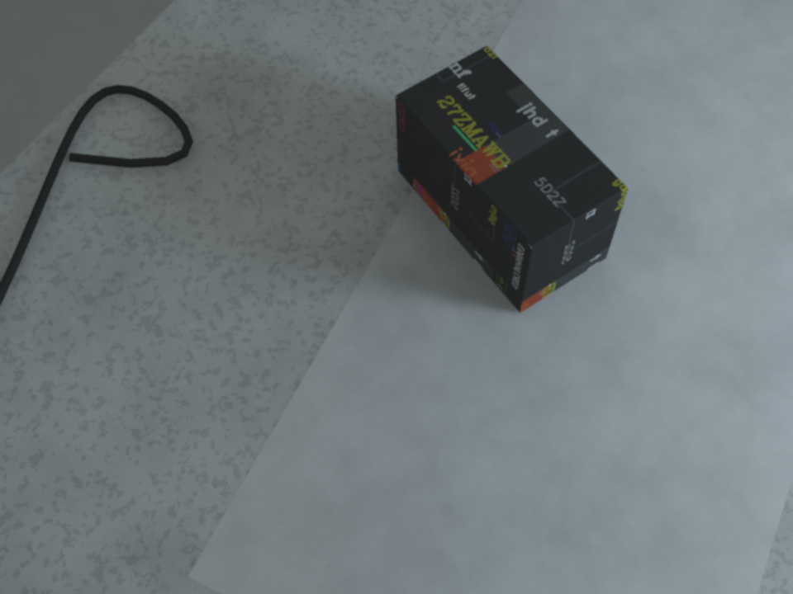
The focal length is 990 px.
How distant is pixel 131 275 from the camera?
599 millimetres

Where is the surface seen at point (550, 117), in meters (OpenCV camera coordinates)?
(0.087, -0.101, 0.557)

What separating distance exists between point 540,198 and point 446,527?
0.18 meters

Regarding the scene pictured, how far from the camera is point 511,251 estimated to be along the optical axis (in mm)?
541

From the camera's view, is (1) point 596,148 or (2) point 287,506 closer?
(2) point 287,506

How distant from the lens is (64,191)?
630 mm

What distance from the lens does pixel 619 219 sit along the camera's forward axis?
61.1cm

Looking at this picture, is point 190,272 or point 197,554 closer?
point 197,554

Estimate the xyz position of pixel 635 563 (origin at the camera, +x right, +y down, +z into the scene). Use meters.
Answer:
(0.123, 0.137, 0.508)

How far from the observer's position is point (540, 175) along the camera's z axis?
21.15 inches

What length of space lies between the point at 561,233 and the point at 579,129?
14.6cm

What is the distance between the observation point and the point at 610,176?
0.54m

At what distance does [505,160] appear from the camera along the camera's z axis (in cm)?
54.3

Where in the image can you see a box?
(506, 176)

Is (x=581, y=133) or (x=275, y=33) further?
(x=275, y=33)

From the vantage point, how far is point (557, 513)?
522 millimetres

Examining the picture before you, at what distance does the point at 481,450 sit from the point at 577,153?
0.17 metres

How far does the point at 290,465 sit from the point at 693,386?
23.0cm
